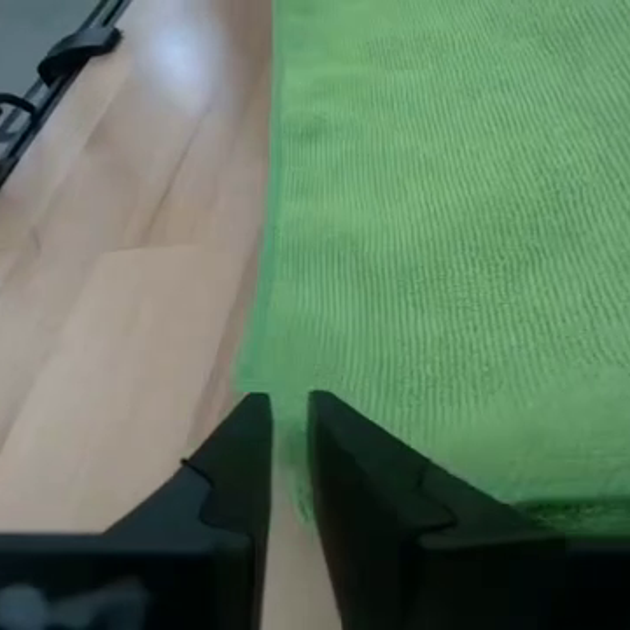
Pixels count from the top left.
| finger alignment to the green cloth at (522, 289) | right: 0.072 m; up: 0.007 m |
| fingertip advance needed to reach the green cloth | 0.057 m |
